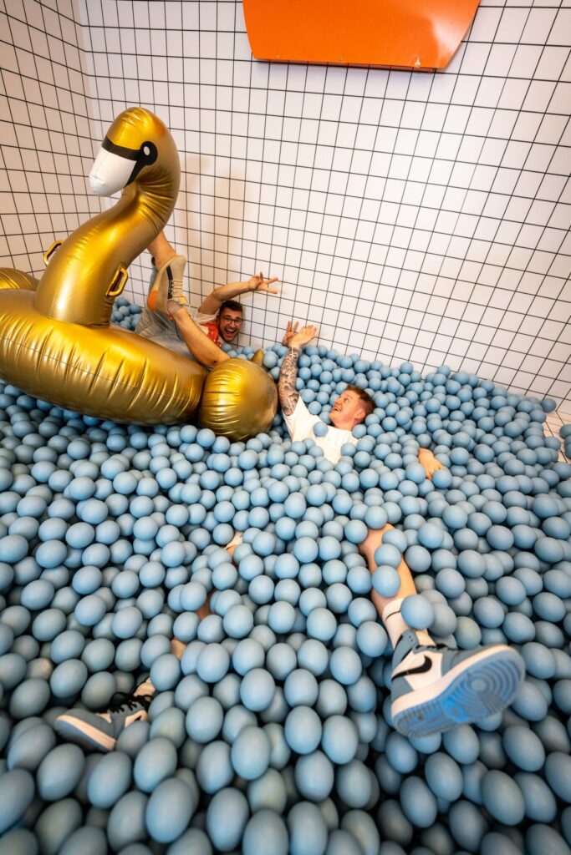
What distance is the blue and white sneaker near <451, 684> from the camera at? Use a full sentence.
The range from the camera to the blue and white sneaker near <451, 684> is 88.8 centimeters.
